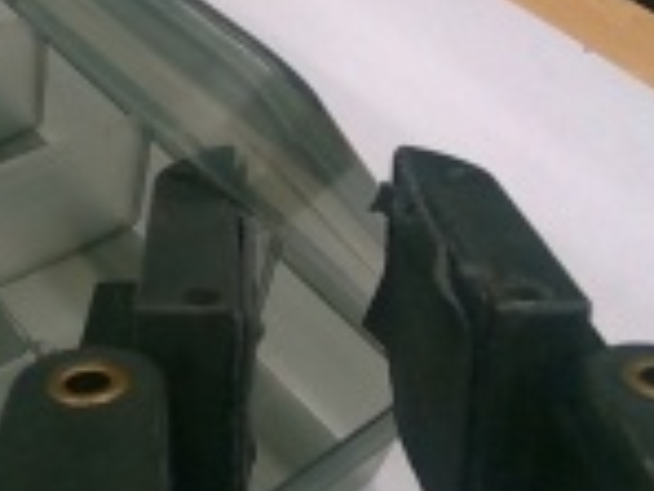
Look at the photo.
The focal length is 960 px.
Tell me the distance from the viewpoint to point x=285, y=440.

23.0 centimetres.

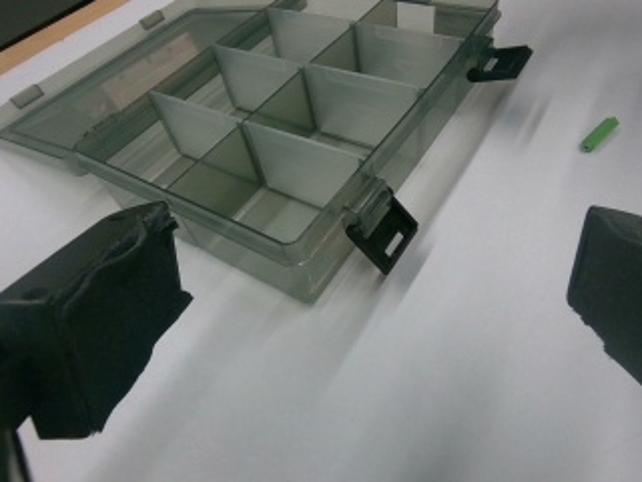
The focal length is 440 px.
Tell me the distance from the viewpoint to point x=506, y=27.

29.7 centimetres.

